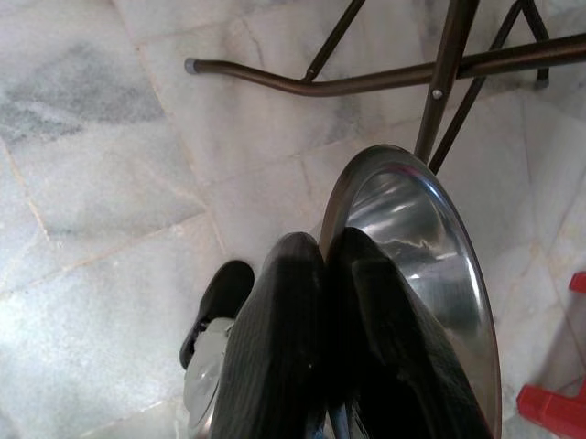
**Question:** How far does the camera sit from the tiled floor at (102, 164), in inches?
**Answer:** 24.2

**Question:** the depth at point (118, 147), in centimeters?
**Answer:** 62.4

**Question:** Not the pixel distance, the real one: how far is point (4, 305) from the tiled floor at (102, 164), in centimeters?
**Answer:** 26.2

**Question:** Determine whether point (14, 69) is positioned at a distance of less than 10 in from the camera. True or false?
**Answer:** False

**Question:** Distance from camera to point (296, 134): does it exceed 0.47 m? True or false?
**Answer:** True

